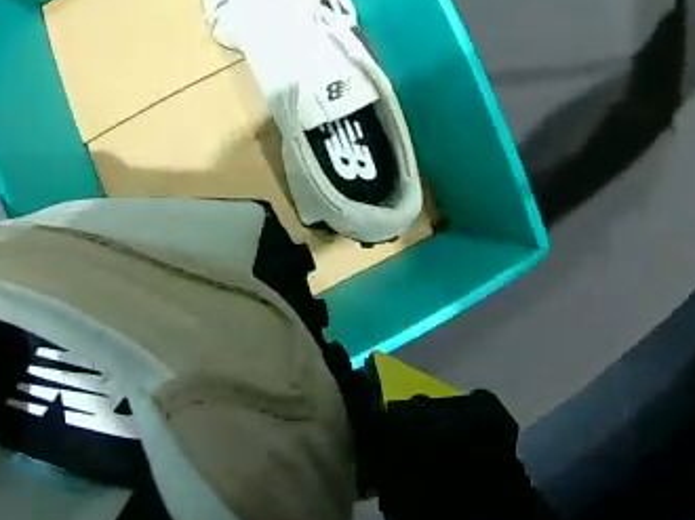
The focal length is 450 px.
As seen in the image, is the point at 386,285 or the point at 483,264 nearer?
the point at 483,264

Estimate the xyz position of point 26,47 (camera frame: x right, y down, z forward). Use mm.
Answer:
(-261, -158, 259)

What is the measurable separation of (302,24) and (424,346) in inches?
12.42

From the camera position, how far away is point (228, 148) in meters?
0.353

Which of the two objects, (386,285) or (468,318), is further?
(468,318)

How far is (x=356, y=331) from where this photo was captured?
0.973ft

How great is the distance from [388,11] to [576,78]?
24.1cm

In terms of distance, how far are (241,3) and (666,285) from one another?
1.938 ft

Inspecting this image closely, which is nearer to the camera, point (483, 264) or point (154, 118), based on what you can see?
point (483, 264)

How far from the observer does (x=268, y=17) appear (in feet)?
0.832

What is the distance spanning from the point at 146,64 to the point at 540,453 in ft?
5.864

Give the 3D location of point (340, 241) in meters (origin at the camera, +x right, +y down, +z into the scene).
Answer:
(-0.007, -0.016, 0.387)

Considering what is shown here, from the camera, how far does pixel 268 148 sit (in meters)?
0.358

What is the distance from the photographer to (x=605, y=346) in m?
0.487

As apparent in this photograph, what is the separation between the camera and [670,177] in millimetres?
451

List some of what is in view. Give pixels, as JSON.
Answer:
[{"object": "white shoe", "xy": [51, 405]}]

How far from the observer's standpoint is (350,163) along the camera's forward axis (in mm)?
323

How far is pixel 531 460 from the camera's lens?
5.014 ft
